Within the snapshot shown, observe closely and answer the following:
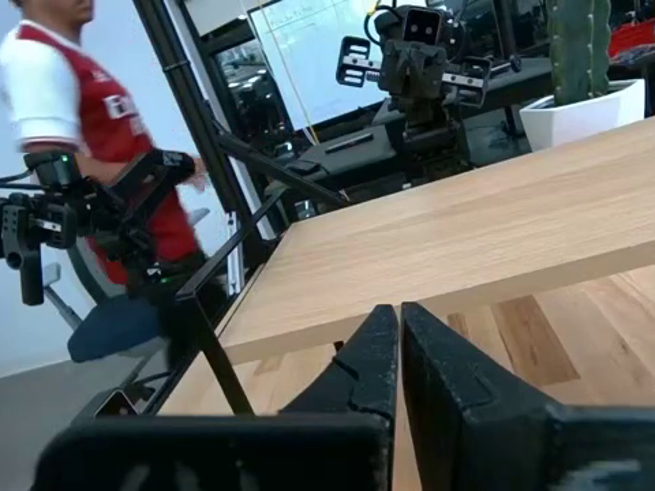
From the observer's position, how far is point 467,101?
1.766 feet

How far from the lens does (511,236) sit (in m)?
0.229

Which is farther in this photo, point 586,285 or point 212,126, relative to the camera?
point 212,126

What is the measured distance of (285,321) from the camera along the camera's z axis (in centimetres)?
23.3

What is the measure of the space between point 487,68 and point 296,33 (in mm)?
2954

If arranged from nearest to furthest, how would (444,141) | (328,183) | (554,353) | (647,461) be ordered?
(647,461) < (554,353) < (444,141) < (328,183)

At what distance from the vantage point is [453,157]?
28.31 inches

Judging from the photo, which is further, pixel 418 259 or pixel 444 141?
pixel 444 141

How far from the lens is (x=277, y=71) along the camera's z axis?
3305mm

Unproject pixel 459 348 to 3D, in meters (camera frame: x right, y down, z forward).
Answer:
(0.023, 0.018, 0.077)

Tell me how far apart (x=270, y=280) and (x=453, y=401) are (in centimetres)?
24.0

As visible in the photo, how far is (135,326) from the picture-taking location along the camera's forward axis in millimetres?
1580

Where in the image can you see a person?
(74, 123)

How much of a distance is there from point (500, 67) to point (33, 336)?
281.8 centimetres

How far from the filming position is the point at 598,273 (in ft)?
0.605

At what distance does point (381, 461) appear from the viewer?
0.120 feet

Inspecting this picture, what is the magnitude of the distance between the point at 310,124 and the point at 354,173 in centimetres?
236.4

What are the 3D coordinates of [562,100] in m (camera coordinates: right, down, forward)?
(0.296, -0.183, 0.536)
